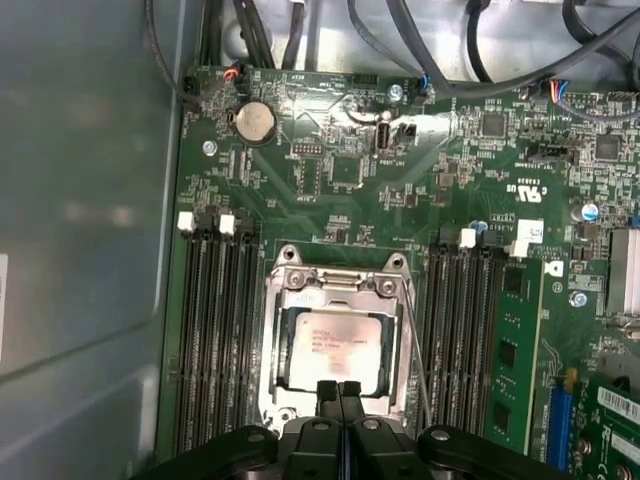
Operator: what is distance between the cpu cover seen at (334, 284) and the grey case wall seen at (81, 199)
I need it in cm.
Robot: 11.5
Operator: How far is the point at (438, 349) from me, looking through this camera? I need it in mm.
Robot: 201
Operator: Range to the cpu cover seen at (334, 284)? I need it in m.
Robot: 0.199
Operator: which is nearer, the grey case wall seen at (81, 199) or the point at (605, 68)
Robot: grey case wall seen at (81, 199)
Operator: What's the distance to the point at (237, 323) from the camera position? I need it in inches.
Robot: 8.1
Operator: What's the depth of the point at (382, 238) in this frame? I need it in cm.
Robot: 20.4
